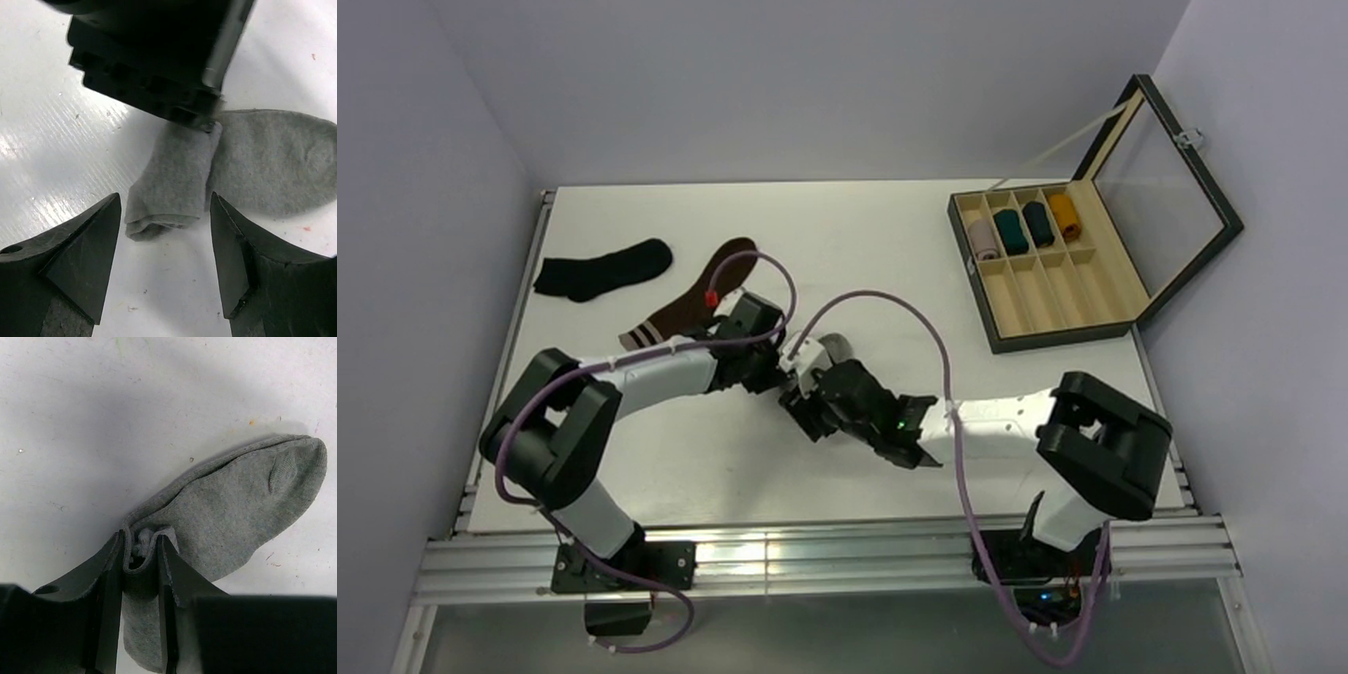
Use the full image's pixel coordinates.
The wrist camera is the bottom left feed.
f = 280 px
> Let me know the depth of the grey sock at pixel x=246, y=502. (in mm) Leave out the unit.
185
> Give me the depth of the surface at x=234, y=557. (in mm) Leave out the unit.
202
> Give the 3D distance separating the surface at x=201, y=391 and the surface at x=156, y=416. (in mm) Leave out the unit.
28
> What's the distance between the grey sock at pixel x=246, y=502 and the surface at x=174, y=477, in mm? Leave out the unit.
57
